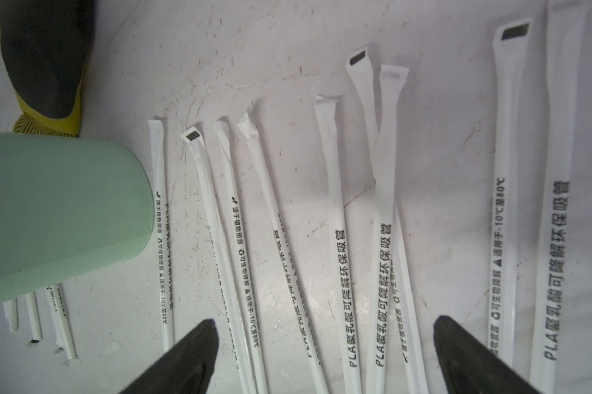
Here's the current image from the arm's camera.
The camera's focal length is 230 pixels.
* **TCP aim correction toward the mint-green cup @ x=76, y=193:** left 0.166 metres, up 0.023 metres
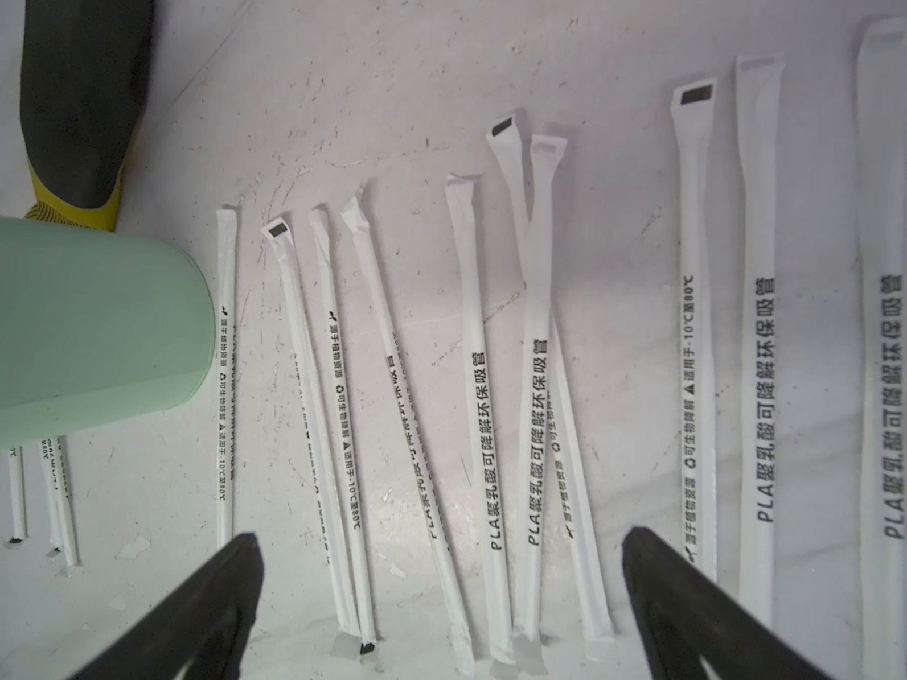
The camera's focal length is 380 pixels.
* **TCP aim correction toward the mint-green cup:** left 0.166 metres, up 0.018 metres
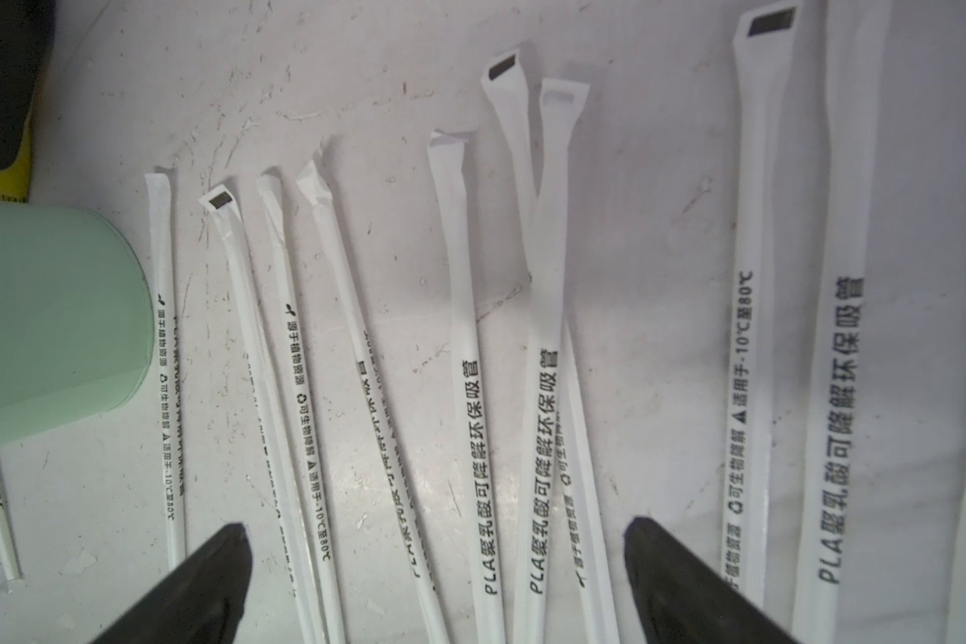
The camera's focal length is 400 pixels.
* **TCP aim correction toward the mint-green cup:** left 0.164 metres, up 0.021 metres
